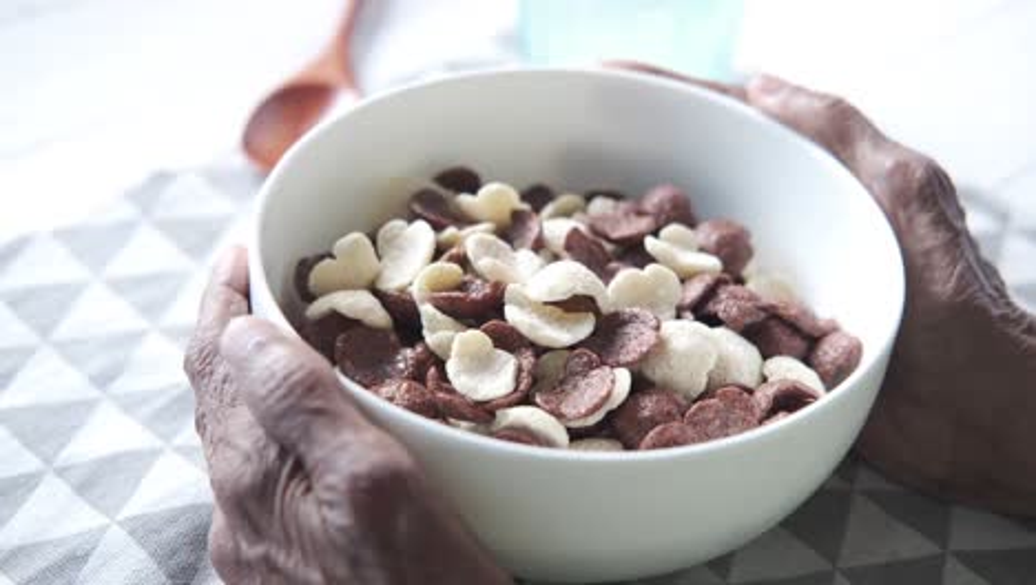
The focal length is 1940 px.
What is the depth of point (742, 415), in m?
0.455
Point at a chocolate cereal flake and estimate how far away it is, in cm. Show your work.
Pixel: (578, 388)
Endpoints: (552, 413), (607, 366)
Span in pixels = sqrt((607 - 552)**2 + (413 - 366)**2) = 72 px
Real span ~ 1.7 cm
Depth = focal length * real span / span in pixels = 1940 * 1.7 / 72 = 45.8 cm
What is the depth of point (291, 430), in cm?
41.5
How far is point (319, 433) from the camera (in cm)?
41.2
